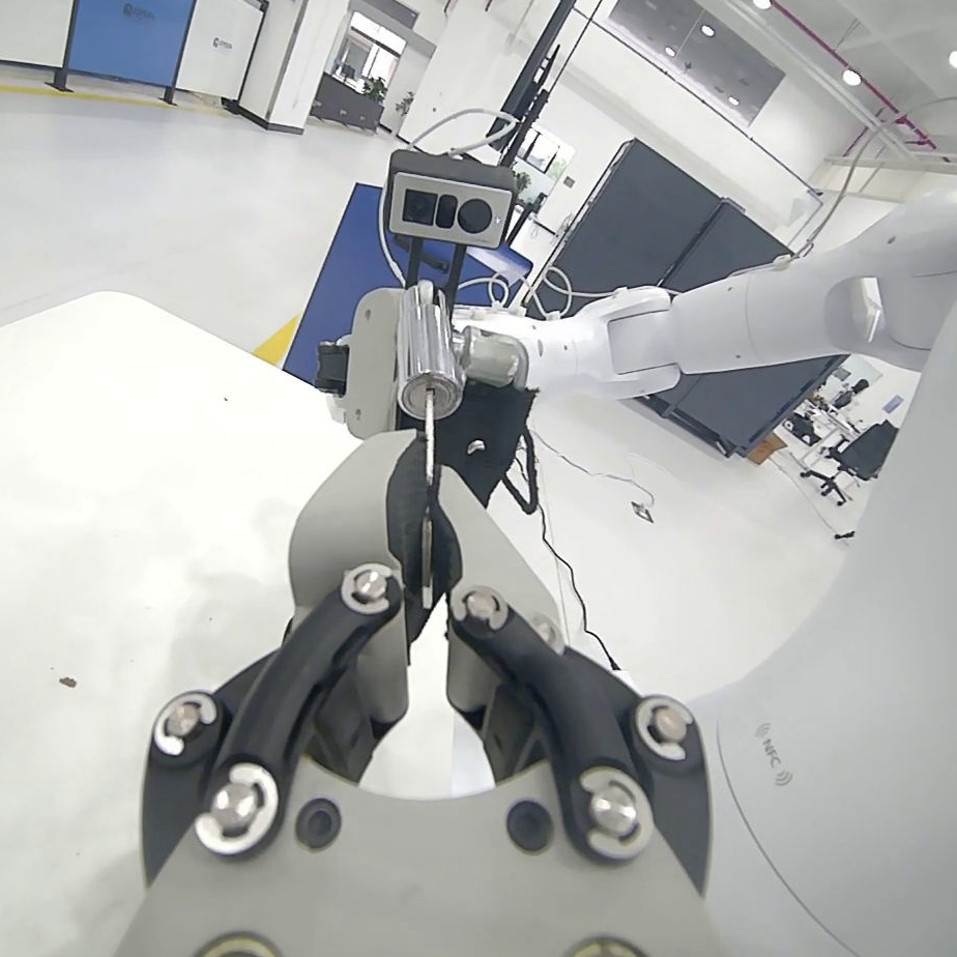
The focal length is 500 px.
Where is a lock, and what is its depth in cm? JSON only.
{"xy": [427, 354], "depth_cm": 14.4}
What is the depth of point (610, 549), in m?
2.274
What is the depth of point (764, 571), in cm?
288.0
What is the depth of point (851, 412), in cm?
481.3
